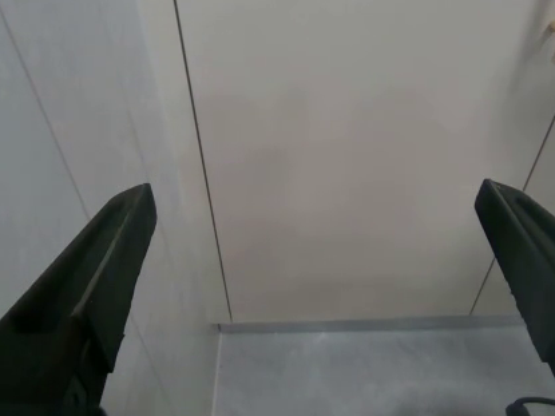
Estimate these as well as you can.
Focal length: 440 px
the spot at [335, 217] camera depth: 0.56 meters
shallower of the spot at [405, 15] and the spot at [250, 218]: the spot at [405, 15]
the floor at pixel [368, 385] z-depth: 0.74 meters
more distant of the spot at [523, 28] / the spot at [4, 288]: the spot at [523, 28]
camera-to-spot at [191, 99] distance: 0.45 meters
